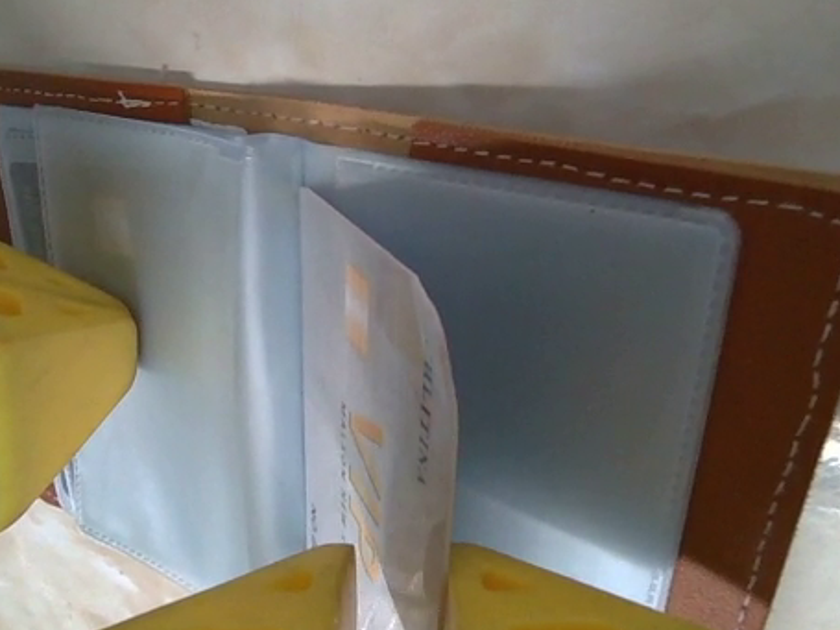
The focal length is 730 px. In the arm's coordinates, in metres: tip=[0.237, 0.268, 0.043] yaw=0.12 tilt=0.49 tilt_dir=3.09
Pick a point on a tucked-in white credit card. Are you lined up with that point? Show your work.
Tucked-in white credit card: pixel (379, 388)
Going straight down, the gripper lands at: (418, 550)
Gap right in the picture ≈ -0.010 m
Gap up in the picture ≈ 0.019 m
Picture right, in the arm's axes = (cos(yaw), sin(yaw)) = (cos(0.12), sin(0.12)) = (0.993, 0.120)
Picture up, in the arm's axes = (-sin(yaw), cos(yaw)) = (-0.120, 0.993)
Move = gap right × picture right + gap up × picture up = -0.010 × (0.993, 0.120) + 0.019 × (-0.120, 0.993) = (-0.012, 0.018) m
Target = tip + move = (0.237, 0.268) + (-0.012, 0.018) = (0.225, 0.286) m
Length of the move = √((-0.012)² + 0.018²) = 0.022 m
Lined up (within 0.02 m)? 0.022 ≥ 0.02, so no
